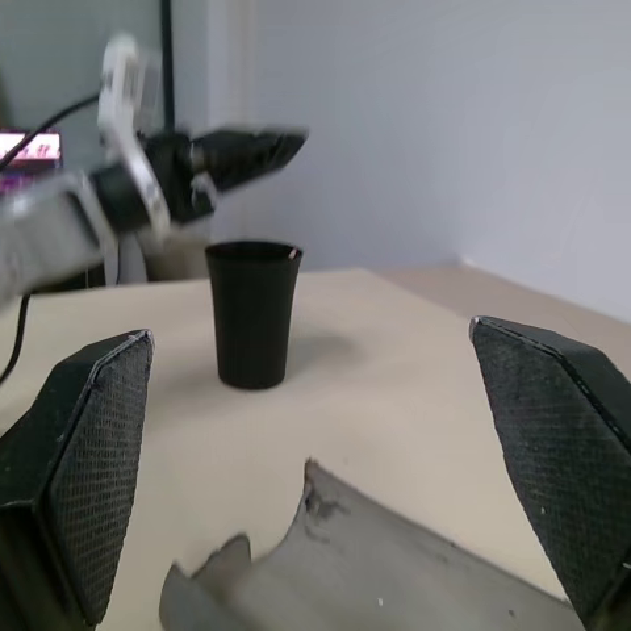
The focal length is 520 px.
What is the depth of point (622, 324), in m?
0.604
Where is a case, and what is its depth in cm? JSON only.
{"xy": [373, 564], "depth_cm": 24.4}
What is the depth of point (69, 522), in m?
0.062
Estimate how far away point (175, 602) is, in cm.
21.1
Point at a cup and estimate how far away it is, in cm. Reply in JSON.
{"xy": [255, 317], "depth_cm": 40.5}
